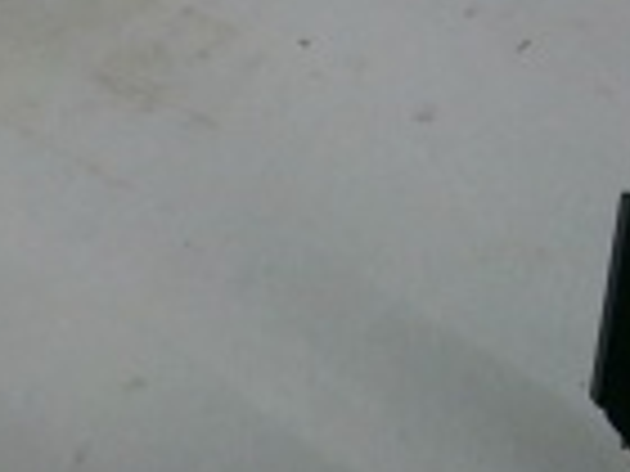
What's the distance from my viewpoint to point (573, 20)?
around 21.9 centimeters
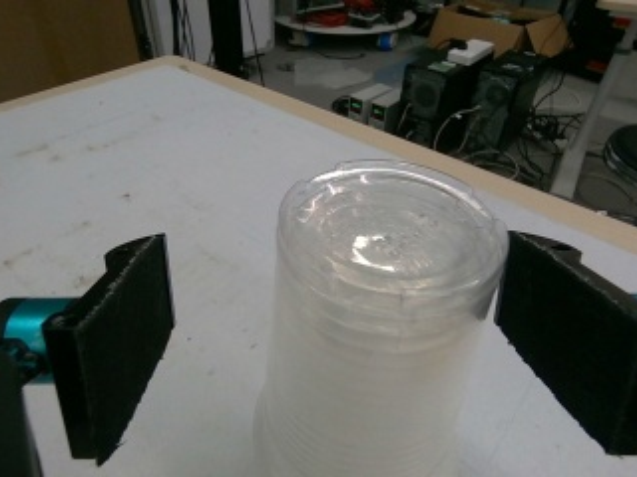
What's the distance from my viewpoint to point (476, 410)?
around 24.3 centimeters
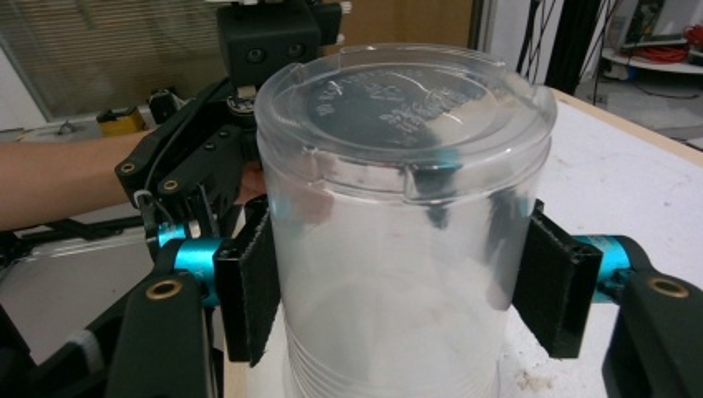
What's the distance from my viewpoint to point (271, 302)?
around 8.8 centimeters
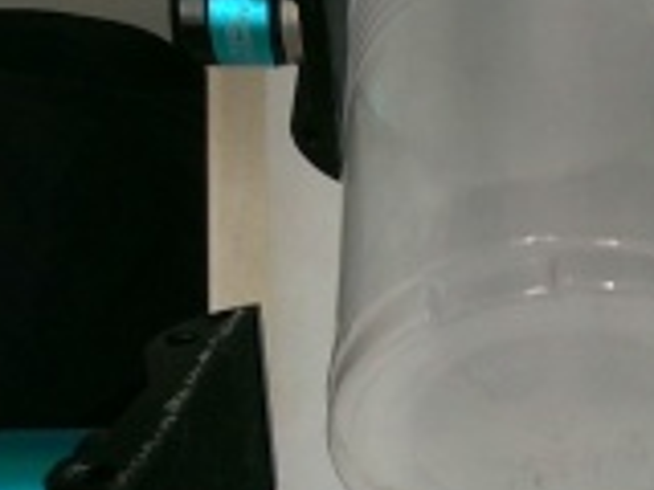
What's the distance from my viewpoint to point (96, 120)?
around 41.6 centimeters
